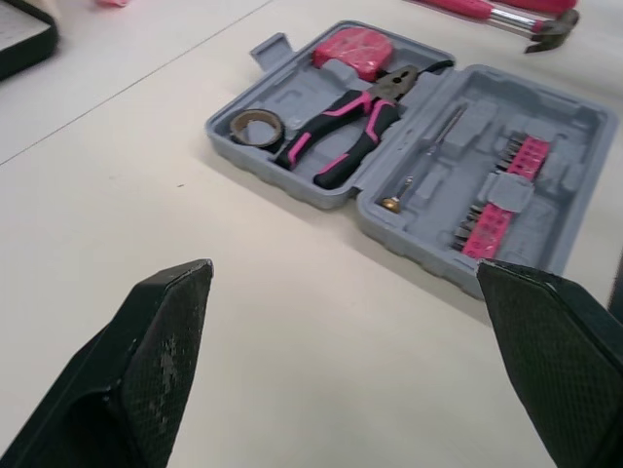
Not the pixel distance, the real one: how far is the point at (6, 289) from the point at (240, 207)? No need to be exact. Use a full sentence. In the real scene, the point at (6, 289) and the point at (240, 207) are separated by 14 cm, point to point.
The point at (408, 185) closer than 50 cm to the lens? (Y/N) Y
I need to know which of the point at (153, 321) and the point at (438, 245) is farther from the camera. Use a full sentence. Of the two, the point at (153, 321) and the point at (438, 245), the farther is the point at (438, 245).
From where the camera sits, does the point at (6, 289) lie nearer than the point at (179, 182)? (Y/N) Y
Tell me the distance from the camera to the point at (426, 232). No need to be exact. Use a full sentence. Seen from the camera, the point at (426, 232) lies at a depth of 24 cm.
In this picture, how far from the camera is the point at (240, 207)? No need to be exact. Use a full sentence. The z-distance from the camera to the point at (240, 207) is 25 cm.
